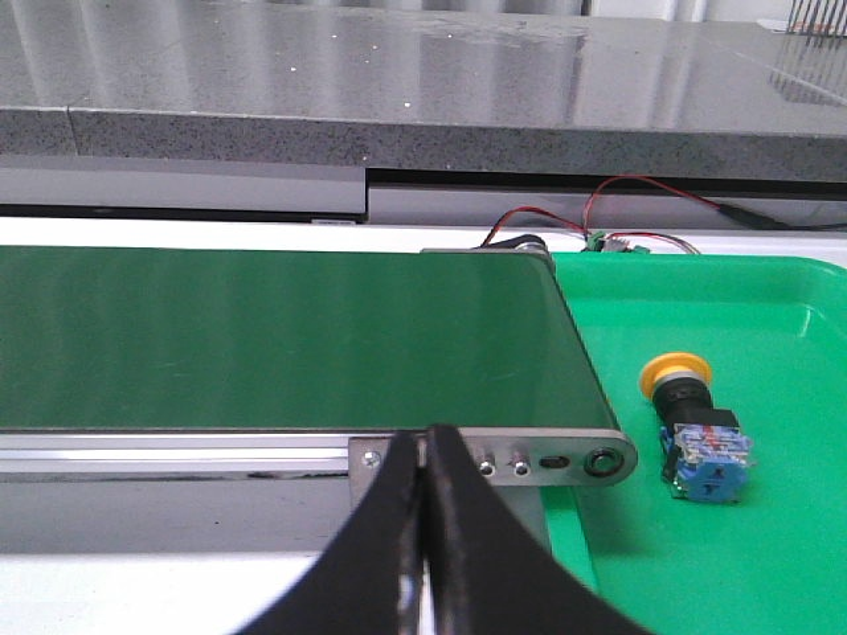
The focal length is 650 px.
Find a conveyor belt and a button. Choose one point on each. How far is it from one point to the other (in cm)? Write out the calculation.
Conveyor belt: pixel (279, 349), depth ≈ 29.9 cm
Button: pixel (695, 421), depth ≈ 32.4 cm
Difference across the image ≈ 20.4 cm
Depth difference = 32.4 − 29.9 = 2.5 cm
Distance = √(difference across the image² + depth difference²) = √(20.4² + 2.5²) = 20.6 cm
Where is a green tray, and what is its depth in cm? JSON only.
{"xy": [794, 557], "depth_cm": 29.2}
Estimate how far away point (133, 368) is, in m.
0.284
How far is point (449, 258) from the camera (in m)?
0.378
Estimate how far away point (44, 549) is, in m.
0.285
